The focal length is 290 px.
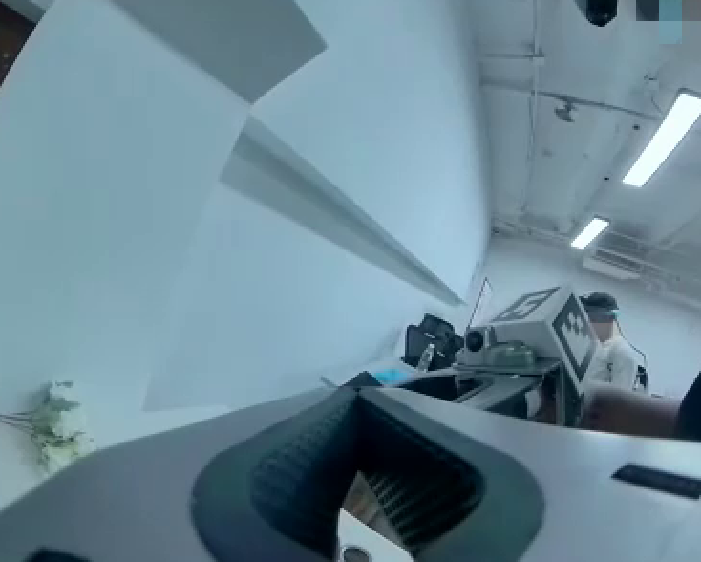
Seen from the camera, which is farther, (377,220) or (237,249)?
(377,220)

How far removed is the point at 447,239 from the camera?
7.593 ft

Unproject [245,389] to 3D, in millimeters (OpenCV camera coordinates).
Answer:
(-425, 446, 1123)

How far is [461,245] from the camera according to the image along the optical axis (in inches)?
112.32

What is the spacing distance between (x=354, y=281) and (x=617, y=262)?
4.791m

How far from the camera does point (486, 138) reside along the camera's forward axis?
253.7 cm

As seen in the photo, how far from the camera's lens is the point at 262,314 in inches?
42.09

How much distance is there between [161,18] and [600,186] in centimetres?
414.7

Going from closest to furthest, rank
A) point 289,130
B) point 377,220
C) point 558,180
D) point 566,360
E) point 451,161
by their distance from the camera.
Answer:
point 566,360 → point 289,130 → point 377,220 → point 451,161 → point 558,180

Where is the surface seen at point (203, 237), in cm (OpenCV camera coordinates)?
(-41.5, -11.5, 75.7)

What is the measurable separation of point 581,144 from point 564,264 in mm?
2604

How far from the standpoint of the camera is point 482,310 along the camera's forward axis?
328.8 centimetres

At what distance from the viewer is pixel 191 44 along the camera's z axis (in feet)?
1.182

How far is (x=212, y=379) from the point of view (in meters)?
0.957

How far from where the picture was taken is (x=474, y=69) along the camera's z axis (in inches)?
66.97

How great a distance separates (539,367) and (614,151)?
3.432 metres

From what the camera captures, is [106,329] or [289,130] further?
[289,130]

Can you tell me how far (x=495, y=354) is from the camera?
21.1 cm

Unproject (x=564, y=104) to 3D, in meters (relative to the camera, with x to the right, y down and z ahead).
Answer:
(1.615, -1.285, 1.618)

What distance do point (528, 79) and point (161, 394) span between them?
2790 mm

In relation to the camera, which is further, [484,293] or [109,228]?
[484,293]

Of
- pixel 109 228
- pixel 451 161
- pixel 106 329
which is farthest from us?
pixel 451 161

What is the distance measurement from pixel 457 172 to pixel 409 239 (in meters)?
0.835
